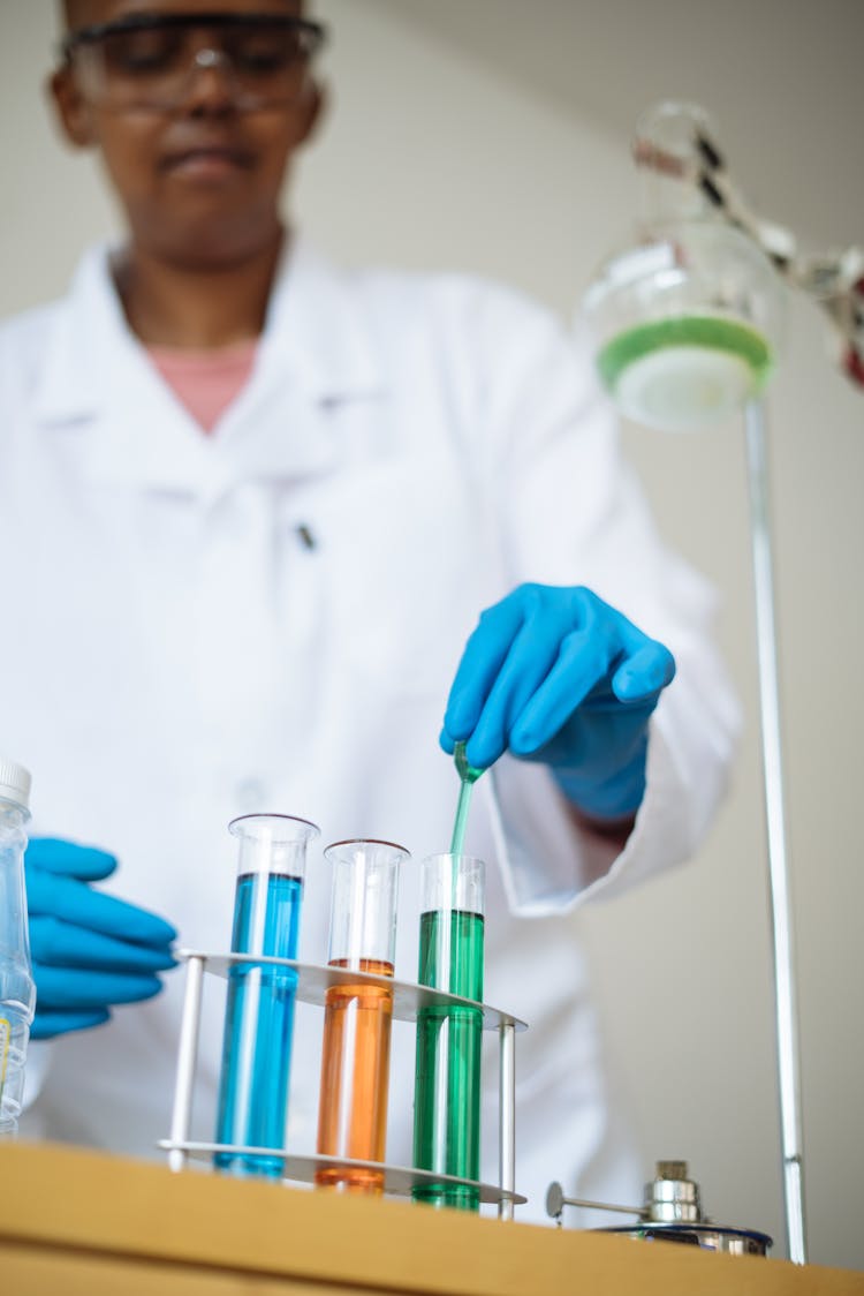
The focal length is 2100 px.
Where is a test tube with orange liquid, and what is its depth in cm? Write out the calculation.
Position in the image: (360, 1012)
Endpoints: (349, 1191), (366, 842)
Apparent size = √((366 - 349)² + (1191 - 842)²) = 349 px
Real size ≈ 13.7 cm
Distance = focal length · real size / apparent size = 2100 · 13.7 / 349 = 82.4 cm
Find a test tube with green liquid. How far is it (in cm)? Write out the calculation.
Position in the image: (449, 1027)
Endpoints: (447, 1204), (452, 854)
Apparent size = √((452 - 447)² + (1204 - 854)²) = 350 px
Real size ≈ 14.2 cm
Distance = focal length · real size / apparent size = 2100 · 14.2 / 350 = 85.2 cm
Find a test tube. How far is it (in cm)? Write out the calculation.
Position in the image: (260, 991)
Endpoints: (248, 1174), (273, 814)
Apparent size = √((273 - 248)² + (1174 - 814)²) = 361 px
Real size ≈ 14.0 cm
Distance = focal length · real size / apparent size = 2100 · 14.0 / 361 = 81.4 cm
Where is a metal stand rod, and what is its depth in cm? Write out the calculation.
Position in the image: (778, 842)
Endpoints: (751, 400), (797, 1263)
Apparent size = √((797 - 751)² + (1263 - 400)²) = 864 px
Real size ≈ 47.7 cm
Distance = focal length · real size / apparent size = 2100 · 47.7 / 864 = 115.9 cm
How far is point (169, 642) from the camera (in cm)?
141.9
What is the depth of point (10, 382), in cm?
154.5
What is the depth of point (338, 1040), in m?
0.825
